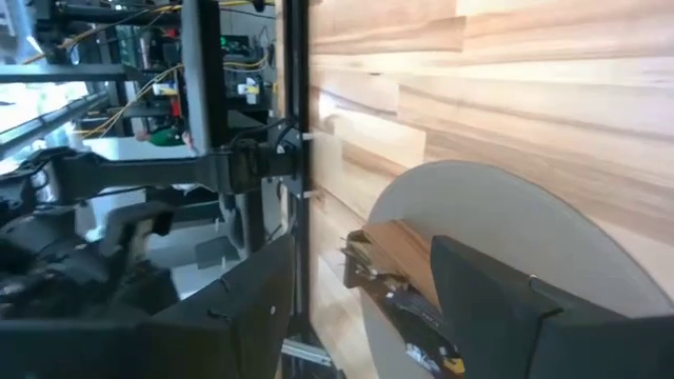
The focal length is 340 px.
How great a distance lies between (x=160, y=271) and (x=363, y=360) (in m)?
0.35

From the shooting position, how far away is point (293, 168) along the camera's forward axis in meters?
0.62

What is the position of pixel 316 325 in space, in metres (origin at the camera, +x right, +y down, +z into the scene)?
(-0.037, 0.279, 0.711)

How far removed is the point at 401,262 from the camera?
0.31m

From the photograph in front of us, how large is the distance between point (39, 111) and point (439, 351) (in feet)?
17.95

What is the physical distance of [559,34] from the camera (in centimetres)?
20.4

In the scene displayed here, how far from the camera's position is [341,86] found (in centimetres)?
46.8

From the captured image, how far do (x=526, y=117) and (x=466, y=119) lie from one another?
5.4cm

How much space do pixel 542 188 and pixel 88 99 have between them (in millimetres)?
5982

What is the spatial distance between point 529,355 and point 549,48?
0.21 m

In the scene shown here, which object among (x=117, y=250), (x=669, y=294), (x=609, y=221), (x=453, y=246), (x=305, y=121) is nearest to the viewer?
(x=453, y=246)

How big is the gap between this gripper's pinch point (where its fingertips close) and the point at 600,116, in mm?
172

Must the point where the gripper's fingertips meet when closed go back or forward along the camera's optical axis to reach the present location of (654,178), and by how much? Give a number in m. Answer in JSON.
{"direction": "forward", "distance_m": 0.063}

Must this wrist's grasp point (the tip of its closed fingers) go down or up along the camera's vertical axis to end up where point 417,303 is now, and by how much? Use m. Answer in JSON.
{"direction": "down", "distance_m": 0.068}

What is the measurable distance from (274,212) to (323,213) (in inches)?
13.79

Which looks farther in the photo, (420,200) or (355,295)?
(355,295)

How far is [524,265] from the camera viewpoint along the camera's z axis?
24.5cm

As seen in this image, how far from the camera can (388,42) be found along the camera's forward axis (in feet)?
1.18

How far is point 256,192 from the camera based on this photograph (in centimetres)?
96.0

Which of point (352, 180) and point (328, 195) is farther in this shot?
point (328, 195)

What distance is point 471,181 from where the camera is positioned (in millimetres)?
281

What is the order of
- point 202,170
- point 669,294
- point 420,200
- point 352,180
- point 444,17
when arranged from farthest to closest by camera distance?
1. point 202,170
2. point 352,180
3. point 420,200
4. point 444,17
5. point 669,294

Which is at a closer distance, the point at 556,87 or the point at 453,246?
the point at 453,246

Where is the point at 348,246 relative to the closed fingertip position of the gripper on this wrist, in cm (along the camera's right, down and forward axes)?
(0.3, 3.7, 23.6)

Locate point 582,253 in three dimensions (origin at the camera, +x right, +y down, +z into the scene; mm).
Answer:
(152, 37, 207)

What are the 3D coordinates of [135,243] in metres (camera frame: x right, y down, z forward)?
(-0.155, 0.040, 0.264)

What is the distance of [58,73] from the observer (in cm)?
87.5
